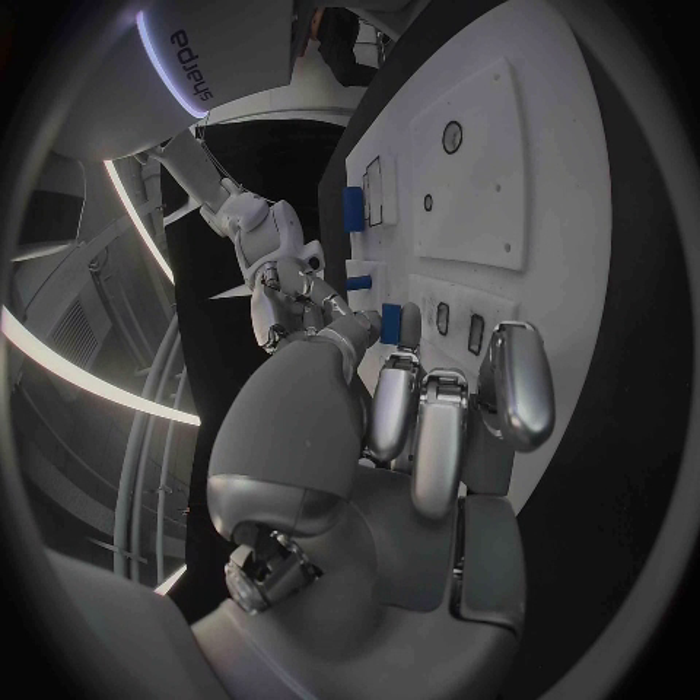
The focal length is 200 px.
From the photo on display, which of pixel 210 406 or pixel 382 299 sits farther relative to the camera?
pixel 210 406

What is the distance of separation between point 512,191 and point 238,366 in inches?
65.70

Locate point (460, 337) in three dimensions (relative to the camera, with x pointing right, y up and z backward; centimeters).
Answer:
(8.2, 0.8, -14.0)

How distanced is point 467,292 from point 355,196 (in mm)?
221

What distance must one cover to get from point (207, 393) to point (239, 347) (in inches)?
17.08

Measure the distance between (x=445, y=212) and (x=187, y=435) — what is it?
11.660ft

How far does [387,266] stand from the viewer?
0.816 feet

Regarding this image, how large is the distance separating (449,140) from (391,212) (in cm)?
9.9

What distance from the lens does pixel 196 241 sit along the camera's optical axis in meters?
1.10

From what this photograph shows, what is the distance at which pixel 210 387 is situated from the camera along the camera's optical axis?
135.7cm

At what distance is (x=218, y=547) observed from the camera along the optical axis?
28.54 inches

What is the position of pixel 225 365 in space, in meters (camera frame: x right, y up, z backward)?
(-0.995, -0.093, -1.363)

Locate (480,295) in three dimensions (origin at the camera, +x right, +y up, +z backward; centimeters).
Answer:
(8.5, 3.0, -11.5)

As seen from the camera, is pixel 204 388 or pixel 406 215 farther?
pixel 204 388

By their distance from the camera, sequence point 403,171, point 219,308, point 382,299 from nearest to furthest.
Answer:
point 403,171 < point 382,299 < point 219,308

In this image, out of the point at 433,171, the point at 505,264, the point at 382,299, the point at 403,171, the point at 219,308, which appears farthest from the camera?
the point at 219,308

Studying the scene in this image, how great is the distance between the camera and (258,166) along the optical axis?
1.09 metres

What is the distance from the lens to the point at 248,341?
139.6 centimetres

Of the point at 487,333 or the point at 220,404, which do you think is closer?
the point at 487,333

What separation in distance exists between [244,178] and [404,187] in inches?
57.88

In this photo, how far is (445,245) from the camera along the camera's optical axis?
138 millimetres

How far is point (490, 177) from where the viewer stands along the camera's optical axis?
0.09m

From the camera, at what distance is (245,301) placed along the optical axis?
1.32m
